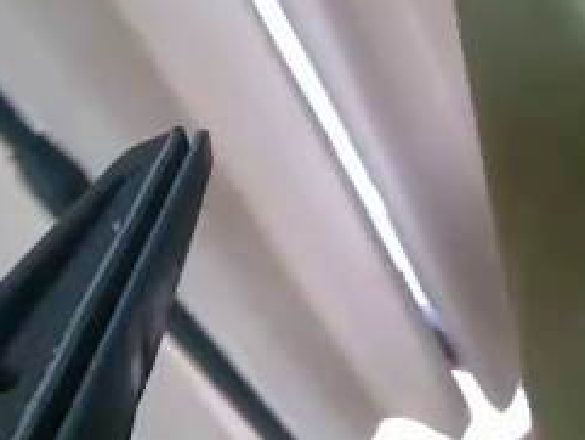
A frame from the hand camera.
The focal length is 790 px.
does the spot at pixel (321,57) sit further than 50 cm away from the lens
(Y/N)
Y.
does the spot at pixel (175,6) sit further than 47 cm away from the lens
(Y/N)
Y.
does the spot at pixel (260,168) sit further than 200 cm away from the lens
(Y/N)
N.
does the spot at pixel (81,348) sit further than 8 cm away from the lens
(Y/N)
Y.
